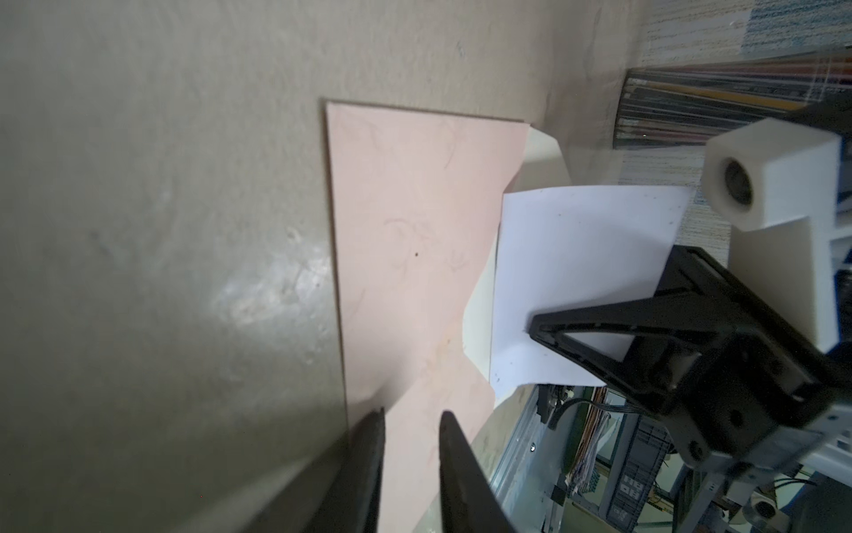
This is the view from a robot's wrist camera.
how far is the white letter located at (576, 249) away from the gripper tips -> 11.2 cm.
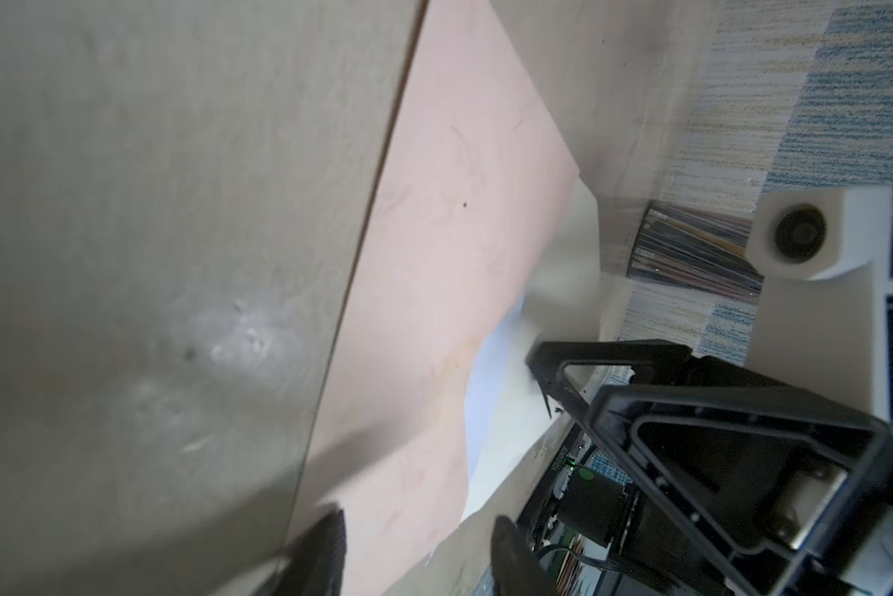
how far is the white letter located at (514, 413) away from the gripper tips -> 10.5 cm.
